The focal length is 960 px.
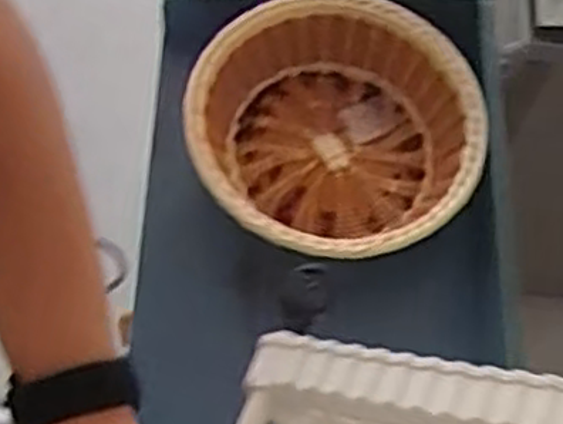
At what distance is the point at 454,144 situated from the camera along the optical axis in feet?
2.667

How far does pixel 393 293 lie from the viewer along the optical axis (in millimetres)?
818

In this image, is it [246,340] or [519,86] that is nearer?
[246,340]

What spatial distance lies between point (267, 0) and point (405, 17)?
12.0 centimetres

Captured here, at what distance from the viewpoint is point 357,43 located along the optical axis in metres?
0.851

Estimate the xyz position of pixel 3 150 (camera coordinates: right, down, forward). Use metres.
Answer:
(-0.126, -0.028, 0.432)

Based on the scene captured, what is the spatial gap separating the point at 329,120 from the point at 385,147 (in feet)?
0.195

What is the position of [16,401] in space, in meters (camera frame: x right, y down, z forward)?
(-0.124, 0.089, 0.450)

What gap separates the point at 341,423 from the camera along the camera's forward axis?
520mm

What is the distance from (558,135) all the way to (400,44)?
1.520ft

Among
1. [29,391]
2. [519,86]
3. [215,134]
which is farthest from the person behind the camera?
[519,86]

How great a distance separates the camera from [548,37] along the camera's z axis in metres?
1.033

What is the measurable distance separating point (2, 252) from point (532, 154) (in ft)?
3.069

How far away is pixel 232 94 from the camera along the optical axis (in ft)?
2.716

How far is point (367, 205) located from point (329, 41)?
157 mm

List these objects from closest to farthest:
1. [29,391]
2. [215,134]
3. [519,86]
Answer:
[29,391] < [215,134] < [519,86]

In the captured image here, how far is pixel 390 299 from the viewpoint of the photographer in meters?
0.820

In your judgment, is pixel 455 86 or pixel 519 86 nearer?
pixel 455 86

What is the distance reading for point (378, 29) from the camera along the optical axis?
83.2 cm

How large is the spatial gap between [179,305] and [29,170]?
471 millimetres

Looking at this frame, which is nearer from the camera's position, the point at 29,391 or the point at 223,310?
the point at 29,391

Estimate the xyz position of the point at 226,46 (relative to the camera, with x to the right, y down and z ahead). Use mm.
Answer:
(-46, -140, 805)

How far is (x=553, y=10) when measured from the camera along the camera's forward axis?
104.0 centimetres
